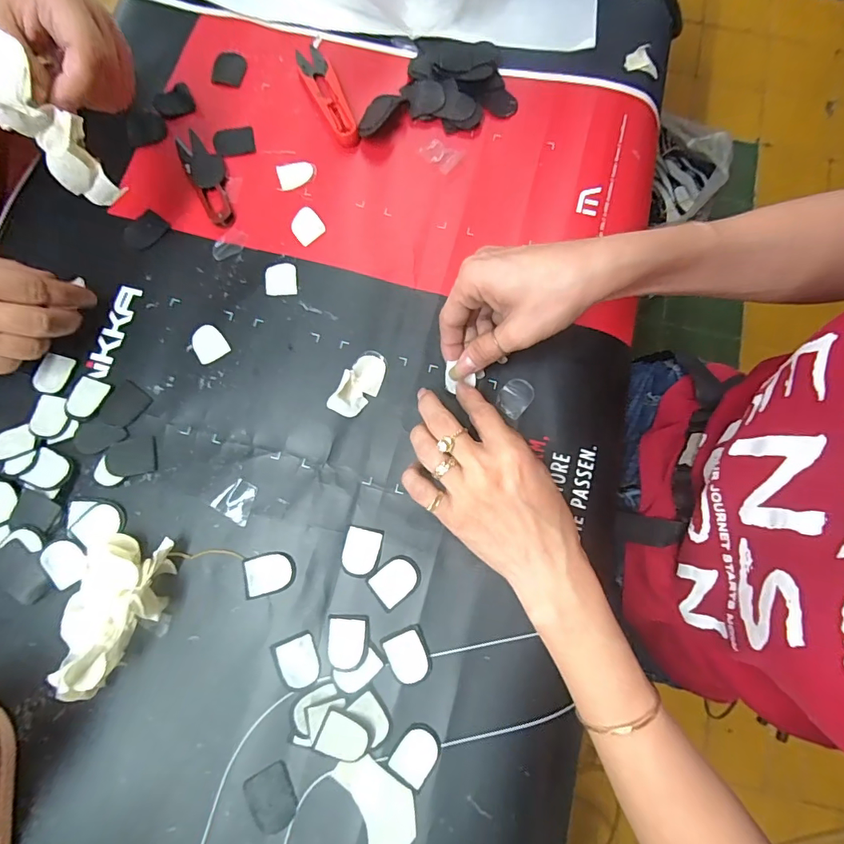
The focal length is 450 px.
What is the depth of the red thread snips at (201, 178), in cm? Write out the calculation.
Opposite edges: (188, 130), (234, 217)
Actual size ≈ 8.4 cm
Size in pixels = √((234 - 188)² + (217 - 130)²) = 98 px
Depth = focal length · actual size / size in pixels = 450 · 8.4 / 98 = 38.6 cm
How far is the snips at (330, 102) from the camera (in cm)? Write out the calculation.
Opposite edges: (300, 51), (352, 147)
Actual size ≈ 9.7 cm
Size in pixels = √((352 - 300)² + (147 - 51)²) = 109 px
Depth = focal length · actual size / size in pixels = 450 · 9.7 / 109 = 40.0 cm
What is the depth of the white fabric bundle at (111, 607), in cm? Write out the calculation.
Opposite edges: (133, 537), (67, 702)
Actual size ≈ 11.3 cm
Size in pixels = √((133 - 67)² + (702 - 537)²) = 178 px
Depth = focal length · actual size / size in pixels = 450 · 11.3 / 178 = 28.6 cm
